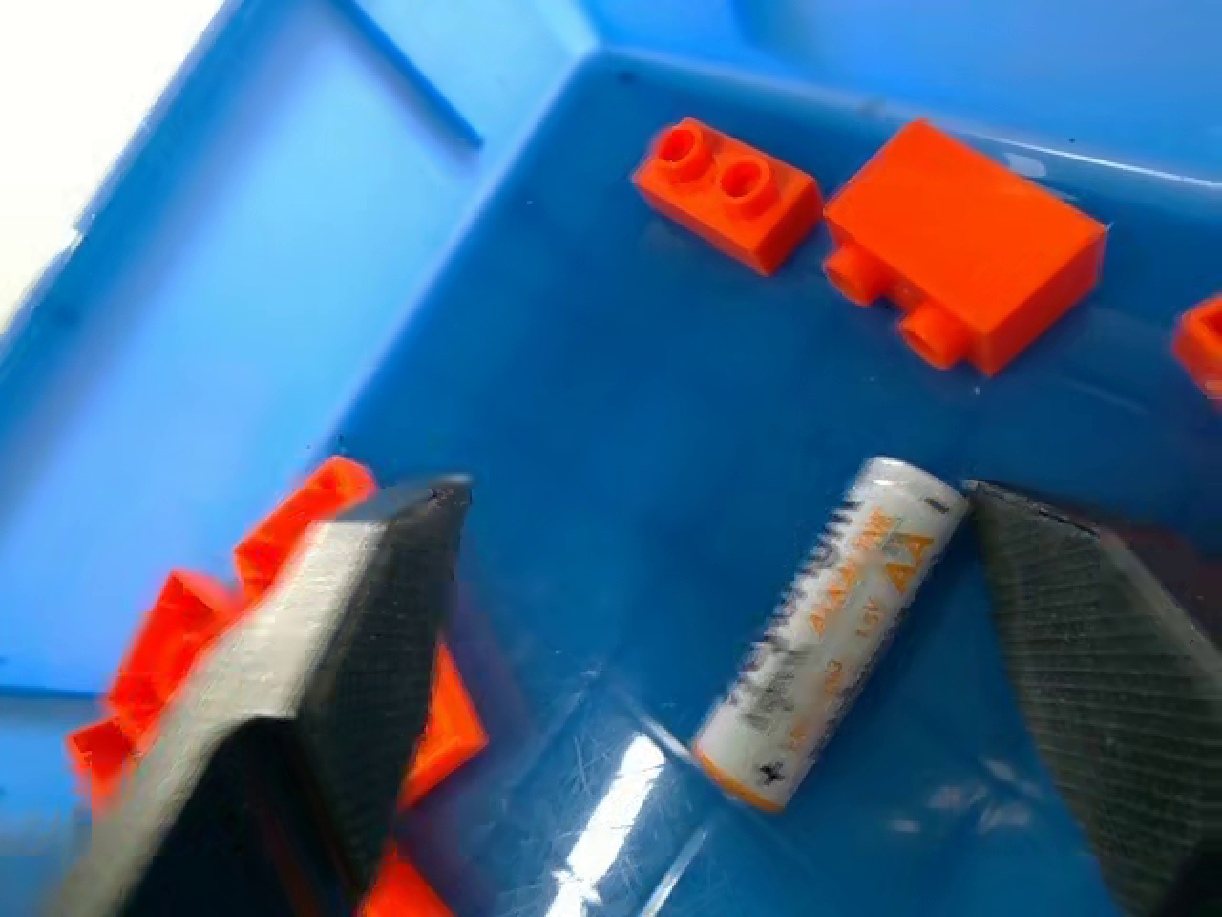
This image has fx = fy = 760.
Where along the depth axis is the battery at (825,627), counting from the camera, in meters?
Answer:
0.101 m
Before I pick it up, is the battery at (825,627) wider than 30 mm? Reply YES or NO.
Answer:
NO
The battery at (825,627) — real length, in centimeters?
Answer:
5.1 cm
